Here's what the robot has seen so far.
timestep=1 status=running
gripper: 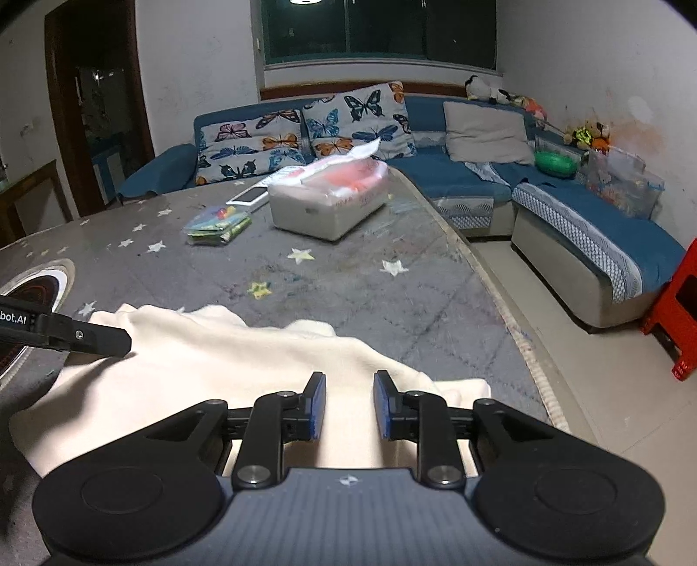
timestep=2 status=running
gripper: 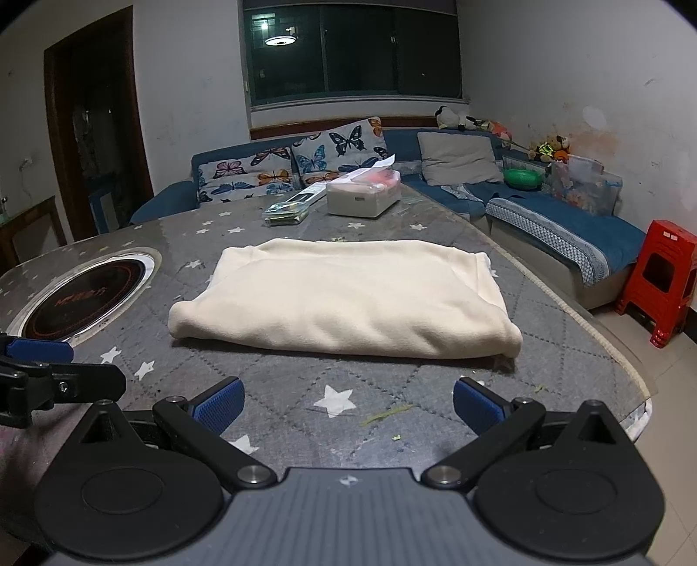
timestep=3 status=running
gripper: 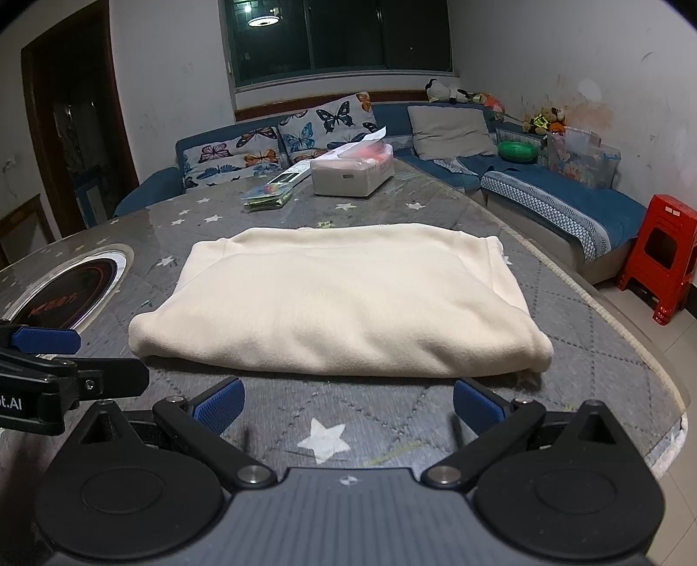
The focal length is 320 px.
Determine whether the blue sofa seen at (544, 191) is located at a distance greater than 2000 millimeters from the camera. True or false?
False.

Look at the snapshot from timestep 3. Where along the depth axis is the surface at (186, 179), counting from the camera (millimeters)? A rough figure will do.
1669

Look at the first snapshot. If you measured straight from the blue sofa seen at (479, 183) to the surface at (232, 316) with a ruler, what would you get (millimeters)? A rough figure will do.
1521

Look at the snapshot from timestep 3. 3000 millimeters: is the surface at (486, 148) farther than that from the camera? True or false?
False.

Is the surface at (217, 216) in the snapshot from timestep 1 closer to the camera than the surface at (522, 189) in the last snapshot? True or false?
True.

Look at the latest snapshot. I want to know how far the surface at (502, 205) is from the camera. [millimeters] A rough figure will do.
1477

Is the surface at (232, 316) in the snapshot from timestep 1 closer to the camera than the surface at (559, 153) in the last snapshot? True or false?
True.

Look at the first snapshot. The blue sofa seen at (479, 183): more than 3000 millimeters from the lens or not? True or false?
False.

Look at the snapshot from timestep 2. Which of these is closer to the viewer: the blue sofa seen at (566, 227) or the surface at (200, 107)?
blue sofa seen at (566, 227)

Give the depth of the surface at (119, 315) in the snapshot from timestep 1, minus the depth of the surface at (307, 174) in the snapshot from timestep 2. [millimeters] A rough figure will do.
-1715

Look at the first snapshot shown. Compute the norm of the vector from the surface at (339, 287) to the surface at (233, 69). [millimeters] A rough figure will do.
2061

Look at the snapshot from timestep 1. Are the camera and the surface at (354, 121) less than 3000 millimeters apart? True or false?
True.

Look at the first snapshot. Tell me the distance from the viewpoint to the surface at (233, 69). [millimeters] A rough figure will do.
1553

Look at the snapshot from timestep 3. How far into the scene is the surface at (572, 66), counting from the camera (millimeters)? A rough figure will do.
1253

